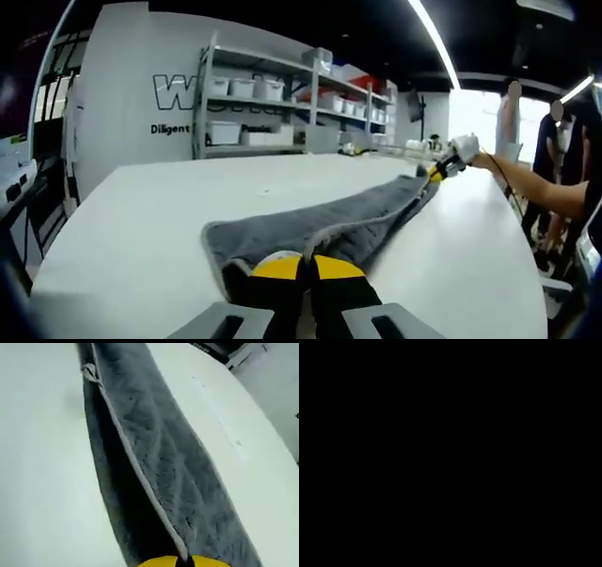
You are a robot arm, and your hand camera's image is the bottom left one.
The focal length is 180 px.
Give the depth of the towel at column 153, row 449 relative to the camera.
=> around 202 mm
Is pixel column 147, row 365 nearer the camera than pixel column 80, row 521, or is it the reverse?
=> pixel column 80, row 521
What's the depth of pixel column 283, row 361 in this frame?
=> around 1788 mm
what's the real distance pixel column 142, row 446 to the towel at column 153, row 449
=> around 14 mm
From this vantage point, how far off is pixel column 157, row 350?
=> around 467 mm
